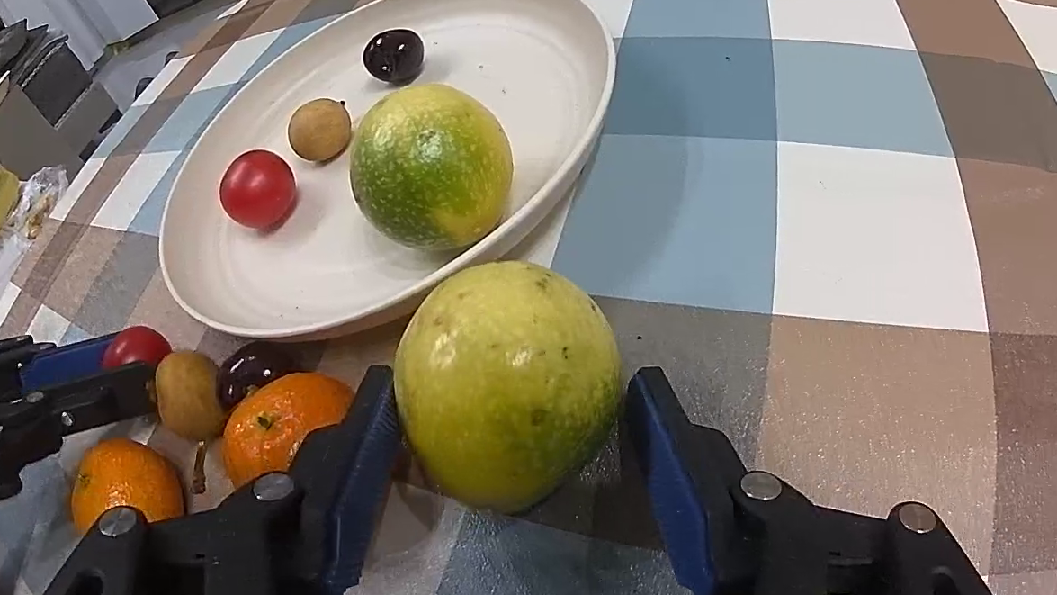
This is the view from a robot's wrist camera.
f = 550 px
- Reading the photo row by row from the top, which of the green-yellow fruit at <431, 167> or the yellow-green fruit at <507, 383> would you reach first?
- the green-yellow fruit
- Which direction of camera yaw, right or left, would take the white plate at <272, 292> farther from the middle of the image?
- right
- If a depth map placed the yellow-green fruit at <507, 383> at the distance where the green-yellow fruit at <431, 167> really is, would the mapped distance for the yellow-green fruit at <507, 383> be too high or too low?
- too high
